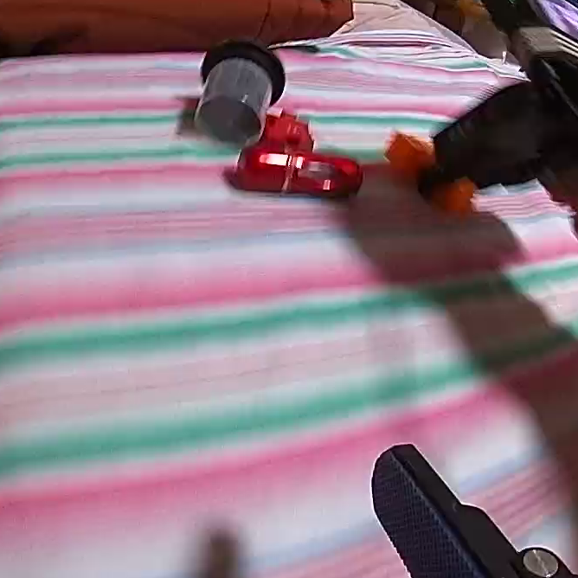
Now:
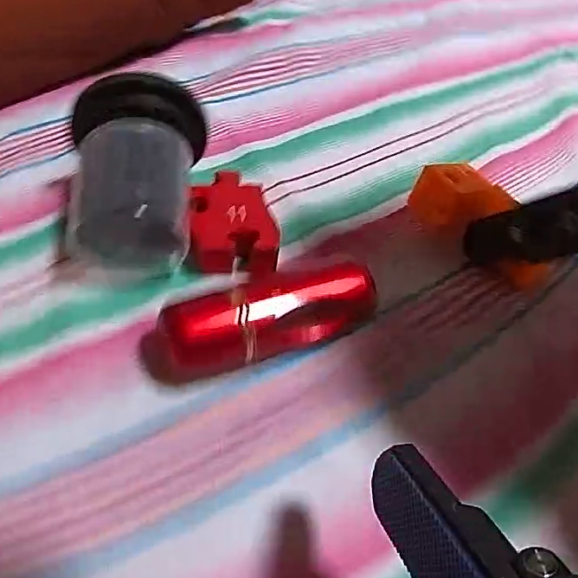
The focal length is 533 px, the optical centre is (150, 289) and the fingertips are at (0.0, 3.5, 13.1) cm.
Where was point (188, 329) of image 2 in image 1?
[256, 157]
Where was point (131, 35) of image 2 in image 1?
[243, 32]
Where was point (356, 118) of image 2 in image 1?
[378, 117]
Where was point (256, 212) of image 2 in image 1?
[302, 131]
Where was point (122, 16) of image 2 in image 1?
[239, 20]
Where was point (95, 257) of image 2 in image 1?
[206, 128]
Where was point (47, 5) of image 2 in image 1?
out of view
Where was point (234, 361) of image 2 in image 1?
[277, 184]
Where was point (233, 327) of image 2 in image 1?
[281, 165]
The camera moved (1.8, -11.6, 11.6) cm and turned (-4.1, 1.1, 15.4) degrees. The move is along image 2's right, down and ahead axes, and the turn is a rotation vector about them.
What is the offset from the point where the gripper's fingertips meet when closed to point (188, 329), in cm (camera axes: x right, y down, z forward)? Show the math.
Same point in image 1: (256, 157)
Lens distortion: small
Corrected for the turn = (256, 157) rotated by (4.1, -1.1, -15.4) degrees = (203, 94)
Parallax in y = 94 - 329 = -235 px
Pixels from centre = 94 - 289 = -195 px
Depth = (focal length · move down - pixels from centre · move ahead) / parallax = (533 · (-11.6) - (-195) · 11.6) / (-235) = (-6182.8 - (-2262)) / (-235) = -3920.8 / (-235) = 16.7 cm
Right of the camera = (x - centre x) · depth / focal length = (188 - 150) · 16.7 / 533 = 1.2 cm
Down from the camera = (y - centre y) · depth / focal length = (329 - 289) · 16.7 / 533 = 1.3 cm
From the fingertips = (right, down, depth) - fingertips = (1.2, 1.3, 16.7) - (0.0, 3.5, 13.1) = (1.2, -2.2, 3.6) cm
Between the fingers? no
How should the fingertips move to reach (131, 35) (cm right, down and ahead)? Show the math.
Same point in image 1: (243, 32)
Lens distortion: too large to triangulate
Estimated depth ≈ 28.7 cm
Right of the camera ≈ -1.1 cm
Down from the camera ≈ -14.9 cm
From the fingertips = (right, down, depth) - fingertips = (-1.1, -14.9, 28.7) - (0.0, 3.5, 13.1) = (-1.1, -18.4, 15.6) cm
Between the fingers? no
